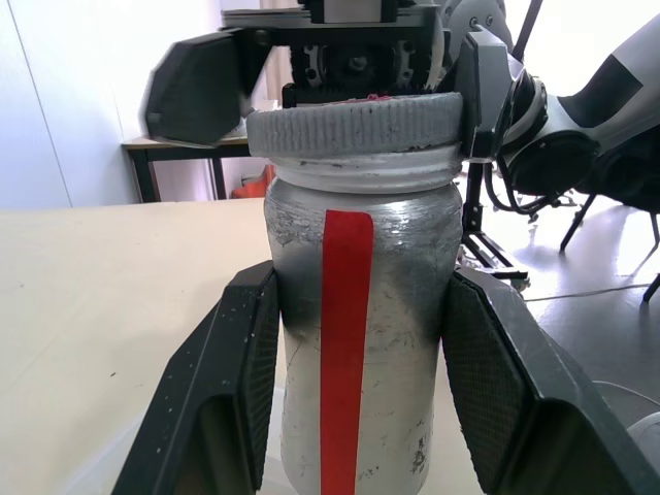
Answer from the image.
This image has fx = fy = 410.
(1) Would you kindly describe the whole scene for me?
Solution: Dark gripper fingers in the foreground are on either side of a scuffed silver container above a pale tabletop. Another gripper, attached to a robot arm, is at the container's ridged lid. Behind them are white walls, a dark-legged table and a shiny grey floor.
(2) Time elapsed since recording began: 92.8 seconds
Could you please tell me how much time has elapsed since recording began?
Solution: 92.8 seconds
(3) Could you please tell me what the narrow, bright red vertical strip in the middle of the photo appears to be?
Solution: A strip of red tape
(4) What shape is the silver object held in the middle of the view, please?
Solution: It is roughly cylindrical.
(5) I need to know: is the spot at x=39, y=343 nearer the camera than the jar seen at x=361, y=339 is?
Solution: Nope
